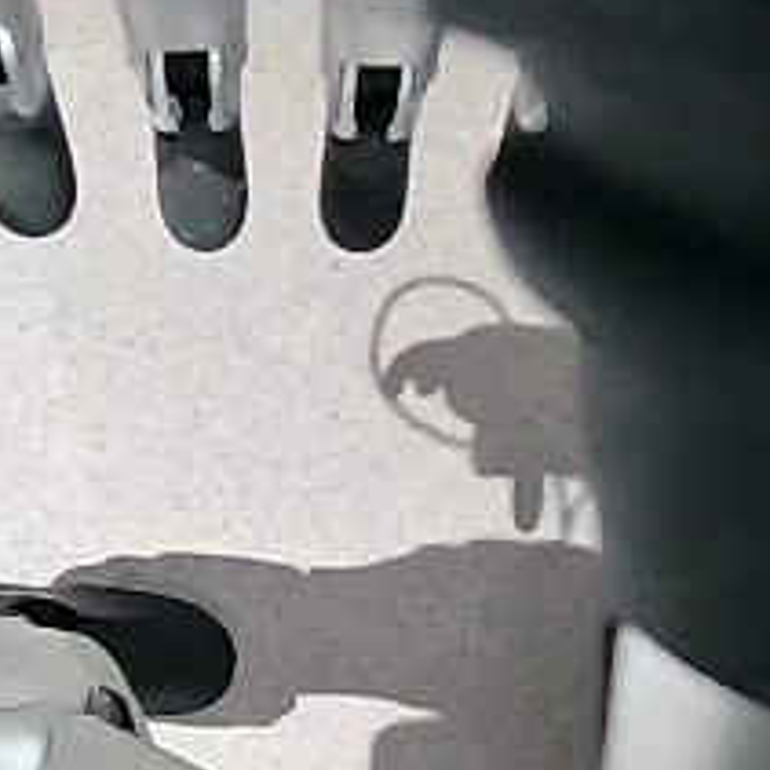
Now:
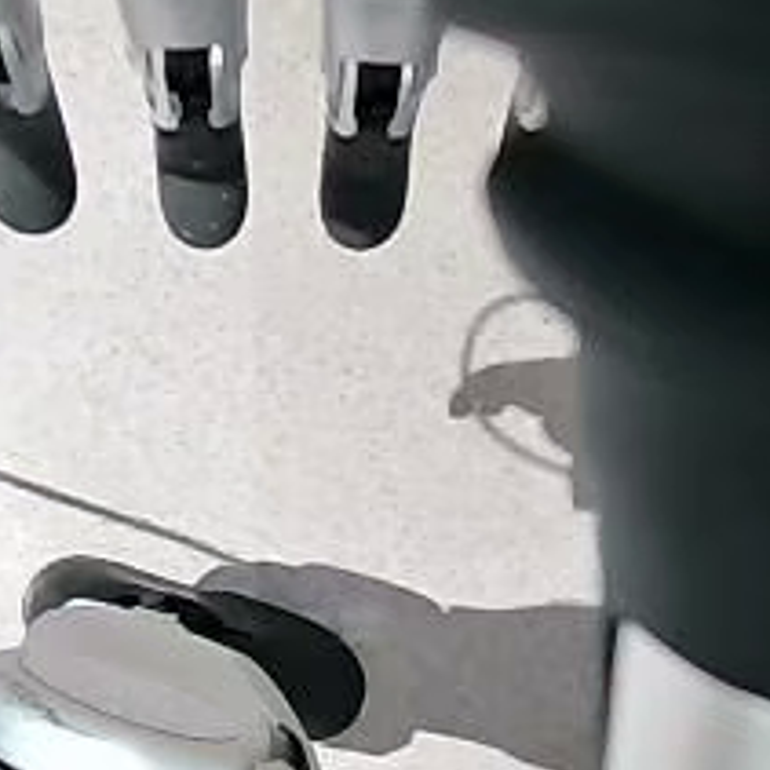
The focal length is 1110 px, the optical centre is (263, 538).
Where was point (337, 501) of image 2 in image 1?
[172, 481]
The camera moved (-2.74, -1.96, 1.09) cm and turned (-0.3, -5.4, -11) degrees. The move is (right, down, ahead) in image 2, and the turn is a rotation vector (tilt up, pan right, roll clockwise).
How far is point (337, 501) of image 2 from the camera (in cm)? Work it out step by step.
In image 1: (172, 481)
Lens distortion: small
With the camera's turn undone = (172, 481) rotated by (0.3, 5.4, 11) degrees = (289, 469)
Parallax in x = 289 - 337 = -48 px
Pixels from centre = 289 - 263 = 26 px
Depth = (focal length * move right - pixels from centre * move ahead) / parallax = (1110 * (-2.74) - 26 * 1.09) / (-48) = (-3041.4 - 28.34) / (-48) = -3069.74 / (-48) = 64.0 cm
